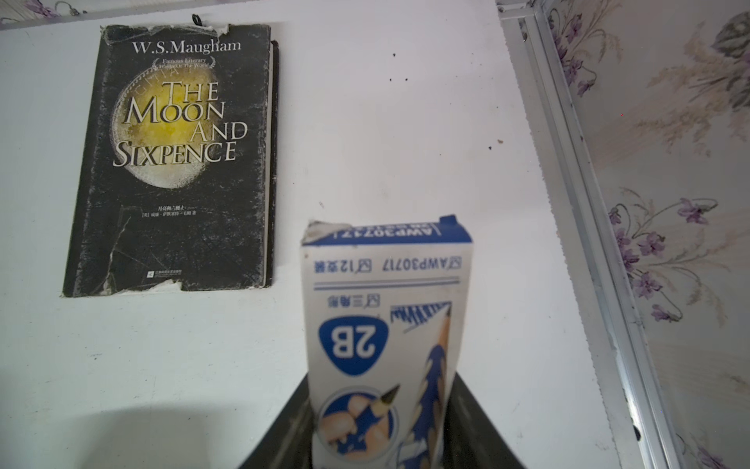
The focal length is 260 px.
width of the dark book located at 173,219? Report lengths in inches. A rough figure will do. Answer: 6 inches
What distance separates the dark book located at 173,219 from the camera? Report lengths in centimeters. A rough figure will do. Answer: 21 centimeters
